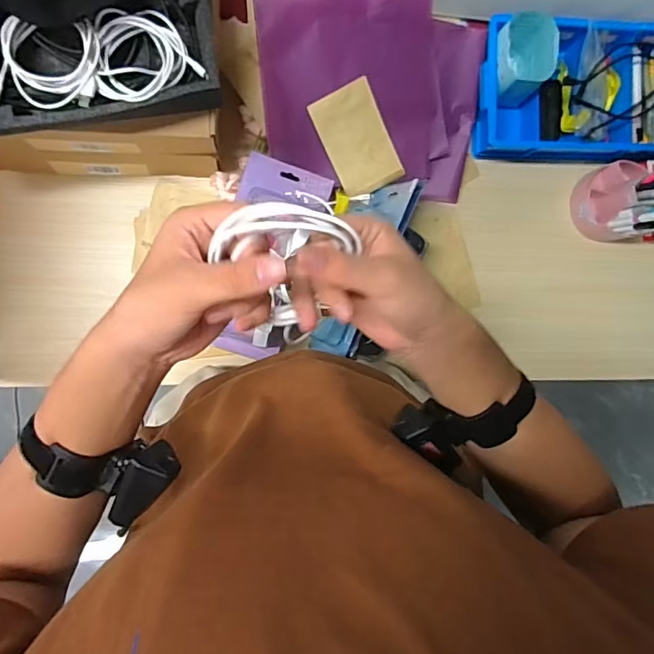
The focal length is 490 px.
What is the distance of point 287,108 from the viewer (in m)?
0.738

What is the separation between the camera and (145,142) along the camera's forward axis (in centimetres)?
67.1

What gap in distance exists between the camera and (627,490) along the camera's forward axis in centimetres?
160.1

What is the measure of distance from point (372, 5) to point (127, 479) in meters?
0.696

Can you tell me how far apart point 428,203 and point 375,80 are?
22.1 cm

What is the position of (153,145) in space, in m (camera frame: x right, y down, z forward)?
(-0.239, -0.251, 0.677)

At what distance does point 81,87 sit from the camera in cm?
53.9

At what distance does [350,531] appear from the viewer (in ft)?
0.974

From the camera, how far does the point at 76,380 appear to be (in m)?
0.321

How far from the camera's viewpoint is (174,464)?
35.8 centimetres

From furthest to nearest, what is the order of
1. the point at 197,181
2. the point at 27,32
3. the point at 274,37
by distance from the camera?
1. the point at 197,181
2. the point at 274,37
3. the point at 27,32

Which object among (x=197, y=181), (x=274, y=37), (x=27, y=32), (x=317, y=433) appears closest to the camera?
(x=317, y=433)

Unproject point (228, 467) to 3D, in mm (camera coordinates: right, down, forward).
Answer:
(-73, 105, 365)

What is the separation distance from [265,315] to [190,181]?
1.782ft

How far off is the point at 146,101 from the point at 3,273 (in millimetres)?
393

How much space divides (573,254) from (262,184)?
1.847ft

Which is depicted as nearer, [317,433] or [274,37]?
[317,433]

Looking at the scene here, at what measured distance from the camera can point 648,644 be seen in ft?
0.787

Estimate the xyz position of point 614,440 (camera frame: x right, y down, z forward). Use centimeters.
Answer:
(92.5, 36.5, 157.9)

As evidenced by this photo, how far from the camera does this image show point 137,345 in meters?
0.301

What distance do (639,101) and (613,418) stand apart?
3.610ft

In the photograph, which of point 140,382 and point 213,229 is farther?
point 140,382

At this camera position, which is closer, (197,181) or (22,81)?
(22,81)
